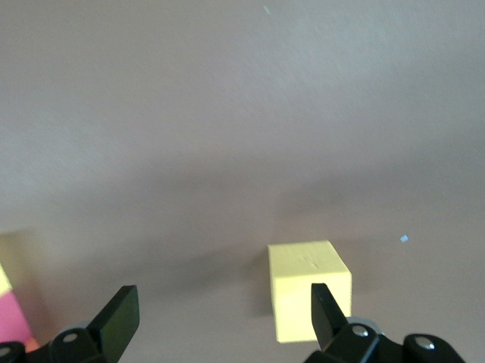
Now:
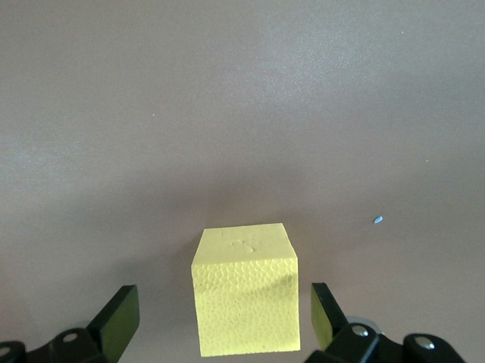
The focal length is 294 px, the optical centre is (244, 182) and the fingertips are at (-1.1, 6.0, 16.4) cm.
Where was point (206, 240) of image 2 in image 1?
[275, 256]
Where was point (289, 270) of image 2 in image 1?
[345, 281]
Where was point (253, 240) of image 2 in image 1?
[312, 256]
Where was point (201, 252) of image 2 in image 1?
[276, 267]
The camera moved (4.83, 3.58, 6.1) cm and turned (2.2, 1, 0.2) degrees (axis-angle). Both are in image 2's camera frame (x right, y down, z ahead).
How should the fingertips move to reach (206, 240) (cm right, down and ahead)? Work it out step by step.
In image 1: (275, 256)
Lens distortion: small
Without the rotation = (275, 256) rotated by (-2.2, -1, -0.2) degrees = (270, 268)
Disparity in x = 270 - 206 = 64 px
Pixels from centre = 270 - 244 = 26 px
Depth = (focal length * move right - pixels from centre * move ahead) / disparity = (294 * 4.83 - 26 * 6.1) / 64 = (1420.02 - 158.6) / 64 = 1261.42 / 64 = 19.7 cm
Right of the camera = (x - centre x) * depth / focal length = (206 - 244) * 19.7 / 294 = -2.5 cm
Down from the camera = (y - centre y) * depth / focal length = (240 - 182) * 19.7 / 294 = 3.9 cm
From the fingertips = (right, down, depth) - fingertips = (-2.5, 3.9, 19.7) - (-1.1, 6.0, 16.4) = (-1.4, -2.1, 3.3) cm
If I closed now, would that point be between the fingertips? no
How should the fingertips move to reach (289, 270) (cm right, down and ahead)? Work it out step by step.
In image 1: (345, 281)
Lens distortion: small
Without the rotation = (345, 281) rotated by (-2.2, -1, -0.2) degrees = (341, 293)
Disparity in x = 341 - 289 = 52 px
Pixels from centre = 341 - 244 = 97 px
Depth = (focal length * move right - pixels from centre * move ahead) / disparity = (294 * 4.83 - 97 * 6.1) / 52 = (1420.02 - 591.7) / 52 = 828.32 / 52 = 15.9 cm
Right of the camera = (x - centre x) * depth / focal length = (289 - 244) * 15.9 / 294 = 2.4 cm
Down from the camera = (y - centre y) * depth / focal length = (270 - 182) * 15.9 / 294 = 4.8 cm
From the fingertips = (right, down, depth) - fingertips = (2.4, 4.8, 15.9) - (-1.1, 6.0, 16.4) = (3.5, -1.2, -0.5) cm
If I closed now, would that point be between the fingertips? maybe
